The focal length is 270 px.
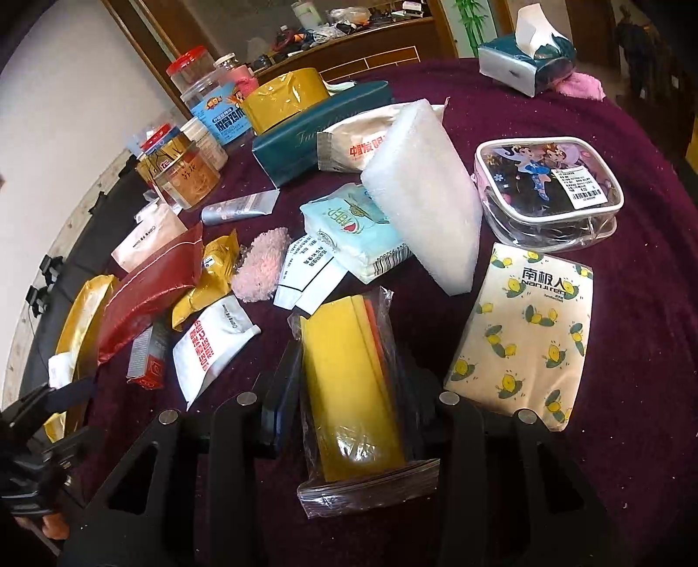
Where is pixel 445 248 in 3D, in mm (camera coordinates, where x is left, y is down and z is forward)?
(-43, -16, 110)

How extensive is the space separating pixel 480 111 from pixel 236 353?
320 mm

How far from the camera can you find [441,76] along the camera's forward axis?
0.307 meters

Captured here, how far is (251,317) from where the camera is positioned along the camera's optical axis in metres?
0.174

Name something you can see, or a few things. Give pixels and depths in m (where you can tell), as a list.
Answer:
- clear pouch [549, 187]
- lemon-print pack [528, 331]: 0.087 m
- yellow sponge pack [349, 349]: 0.111 m
- teal box [310, 133]
- white foam block [423, 192]: 0.097 m
- maroon tablecloth [632, 305]

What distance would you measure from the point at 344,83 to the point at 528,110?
12.43 inches

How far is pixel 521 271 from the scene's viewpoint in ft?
0.331

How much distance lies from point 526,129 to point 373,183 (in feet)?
0.706

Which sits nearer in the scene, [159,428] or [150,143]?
[159,428]

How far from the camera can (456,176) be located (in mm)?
118

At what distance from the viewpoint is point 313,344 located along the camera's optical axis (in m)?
0.117

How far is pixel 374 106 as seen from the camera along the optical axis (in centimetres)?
20.8

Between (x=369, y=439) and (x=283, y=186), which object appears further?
(x=283, y=186)

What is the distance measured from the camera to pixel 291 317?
0.131 metres

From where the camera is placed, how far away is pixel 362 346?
0.361ft

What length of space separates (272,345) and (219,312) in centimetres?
5.7

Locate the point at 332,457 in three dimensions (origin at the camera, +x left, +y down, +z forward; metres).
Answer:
(0.005, 0.065, 0.087)

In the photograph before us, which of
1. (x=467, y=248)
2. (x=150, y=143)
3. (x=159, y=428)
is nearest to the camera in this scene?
(x=159, y=428)
